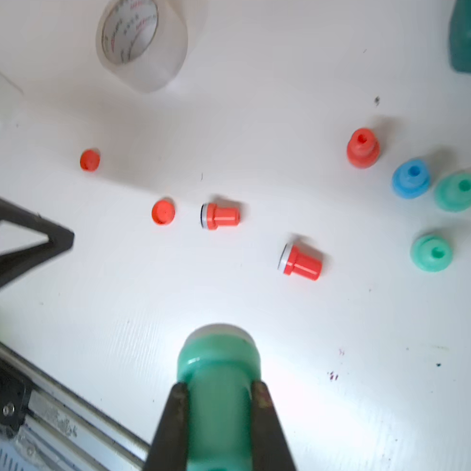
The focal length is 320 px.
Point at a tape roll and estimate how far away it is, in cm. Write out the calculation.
Pixel: (129, 46)
Edge pixels: (105, 9), (180, 66)
Span in the image = √((180 - 105)² + (66 - 9)²) = 94 px
True span ≈ 10.8 cm
Distance = focal length × true span / span in the image = 320 × 10.8 / 94 = 36.8 cm
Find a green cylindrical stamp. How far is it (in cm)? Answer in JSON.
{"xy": [219, 356], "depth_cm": 9.2}
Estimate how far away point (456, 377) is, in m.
0.25
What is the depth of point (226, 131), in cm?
35.1
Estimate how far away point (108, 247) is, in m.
0.40
